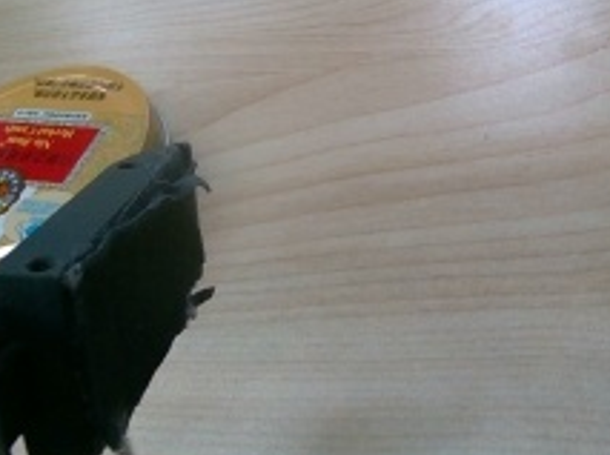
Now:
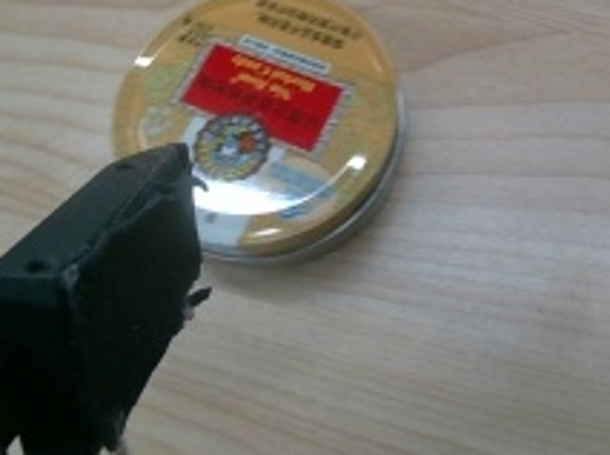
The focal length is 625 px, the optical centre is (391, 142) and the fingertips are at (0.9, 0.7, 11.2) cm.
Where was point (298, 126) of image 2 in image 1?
[53, 166]
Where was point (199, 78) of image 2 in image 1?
out of view
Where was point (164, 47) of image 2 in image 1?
out of view
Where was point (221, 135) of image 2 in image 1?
out of view
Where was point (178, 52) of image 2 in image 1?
out of view
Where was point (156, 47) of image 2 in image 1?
out of view
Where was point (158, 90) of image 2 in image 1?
out of view
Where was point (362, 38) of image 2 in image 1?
[125, 88]
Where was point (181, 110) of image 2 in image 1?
out of view
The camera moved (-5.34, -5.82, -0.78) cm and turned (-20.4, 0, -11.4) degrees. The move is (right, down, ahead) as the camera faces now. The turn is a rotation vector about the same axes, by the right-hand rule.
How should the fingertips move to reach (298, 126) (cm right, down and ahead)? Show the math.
In image 1: (53, 166)
Lens distortion: small
Corrected for the turn = (53, 166) rotated by (20.4, 0, 11.4) degrees = (54, -137)
Parallax in y = -137 - 126 = -263 px
Pixels from centre = -137 - 142 = -279 px
Depth = (focal length · move down - pixels from centre · move ahead) / parallax = (625 · (-5.82) - (-279) · (-0.78)) / (-263) = (-3637.5 - 217.62) / (-263) = -3855.12 / (-263) = 14.7 cm
Right of the camera = (x - centre x) · depth / focal length = (298 - 391) · 14.7 / 625 = -2.2 cm
Down from the camera = (y - centre y) · depth / focal length = (126 - 142) · 14.7 / 625 = -0.4 cm
Offset = (right, down, depth) - fingertips = (-2.2, -0.4, 14.7) - (0.9, 0.7, 11.2) = (-3.1, -1.1, 3.5) cm
Between the fingers? no
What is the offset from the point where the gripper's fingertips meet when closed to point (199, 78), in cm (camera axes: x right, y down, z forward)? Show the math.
In image 1: out of view, so can't triangulate
Depth ≈ 15.3 cm
Right of the camera = (x - centre x) · depth / focal length = (199 - 391) · 15.3 / 625 = -4.7 cm
Down from the camera = (y - centre y) · depth / focal length = (78 - 142) · 15.3 / 625 = -1.6 cm
Offset = (right, down, depth) - fingertips = (-4.7, -1.6, 15.3) - (0.9, 0.7, 11.2) = (-5.6, -2.3, 4.1) cm
Between the fingers? no
